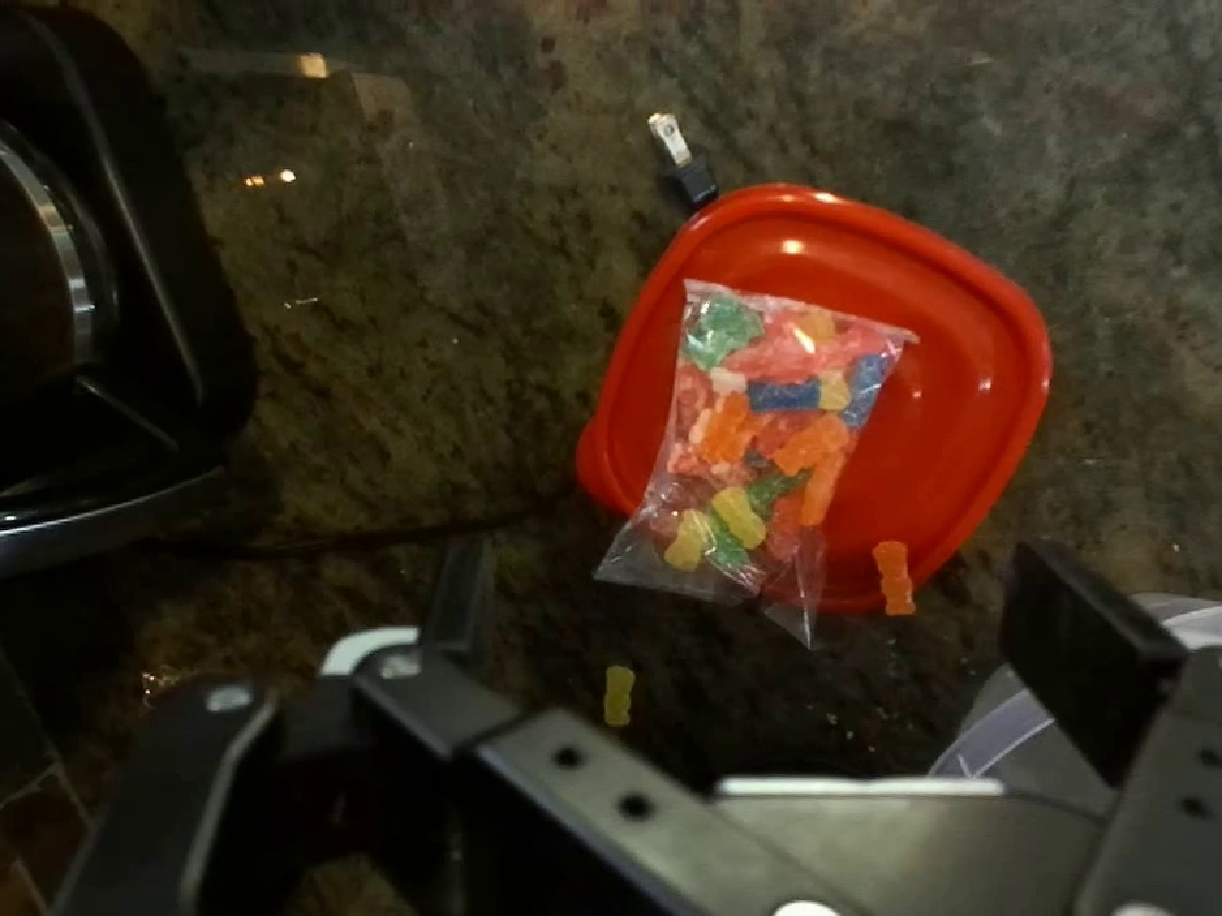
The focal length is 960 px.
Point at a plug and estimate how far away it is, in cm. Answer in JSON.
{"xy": [684, 158], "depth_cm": 34.8}
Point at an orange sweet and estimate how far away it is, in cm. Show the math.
Pixel: (893, 577)
Edge pixels: (887, 540), (901, 615)
Span in pixels = sqrt((901 - 887)^2 + (615 - 540)^2) = 76 px
True span ≈ 3.0 cm
Depth = focal length * true span / span in pixels = 960 * 3.0 / 76 = 37.9 cm
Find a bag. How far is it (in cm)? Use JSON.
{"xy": [766, 430], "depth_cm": 35.8}
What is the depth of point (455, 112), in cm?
38.6
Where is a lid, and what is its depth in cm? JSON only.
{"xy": [949, 418], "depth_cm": 36.5}
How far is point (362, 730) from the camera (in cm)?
11.0
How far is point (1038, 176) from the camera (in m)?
0.34
